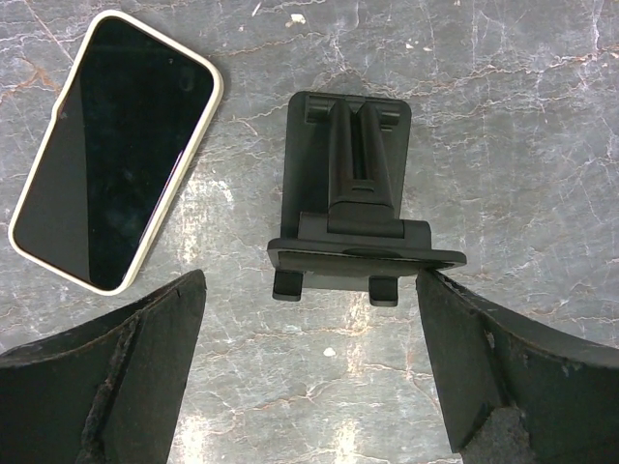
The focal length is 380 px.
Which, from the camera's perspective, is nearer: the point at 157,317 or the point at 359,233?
the point at 157,317

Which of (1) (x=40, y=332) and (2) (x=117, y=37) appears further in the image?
(1) (x=40, y=332)

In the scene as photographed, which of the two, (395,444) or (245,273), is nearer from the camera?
(245,273)

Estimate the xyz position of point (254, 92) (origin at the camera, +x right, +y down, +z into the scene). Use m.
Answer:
(-0.034, -0.081, 0.217)

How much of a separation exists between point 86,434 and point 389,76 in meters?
0.21

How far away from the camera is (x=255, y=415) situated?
25.9 cm

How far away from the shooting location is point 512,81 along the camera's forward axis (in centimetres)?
21.8

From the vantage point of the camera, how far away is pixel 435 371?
5.06 inches

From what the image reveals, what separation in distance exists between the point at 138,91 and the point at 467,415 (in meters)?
0.21

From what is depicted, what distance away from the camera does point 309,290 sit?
0.24m

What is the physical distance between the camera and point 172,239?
0.23m

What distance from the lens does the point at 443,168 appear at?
227mm

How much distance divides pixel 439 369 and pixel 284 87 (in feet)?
0.55

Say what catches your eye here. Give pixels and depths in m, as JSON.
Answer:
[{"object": "phone", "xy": [115, 149], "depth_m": 0.211}, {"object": "small black folding holder", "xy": [350, 194], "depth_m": 0.147}, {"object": "grey marbled bench", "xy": [522, 116], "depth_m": 0.222}]

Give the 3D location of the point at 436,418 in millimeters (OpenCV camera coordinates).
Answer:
(85, 128, 262)

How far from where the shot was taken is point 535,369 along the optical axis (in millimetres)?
70

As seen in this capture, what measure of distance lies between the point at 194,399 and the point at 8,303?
0.13 meters

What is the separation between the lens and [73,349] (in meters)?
0.08
